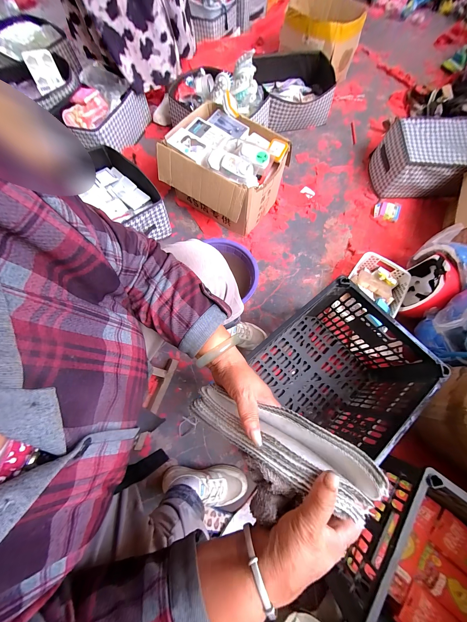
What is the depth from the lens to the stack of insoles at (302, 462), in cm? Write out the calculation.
Edge pixels: (198, 396), (385, 500)
True size across the line of sight: about 26.9 cm
Apparent size = sqrt((385 - 198)^2 + (500 - 396)^2) = 214 px
Focal length: about 220 px
Depth = focal length * true size / apparent size = 220 * 26.9 / 214 = 27.7 cm
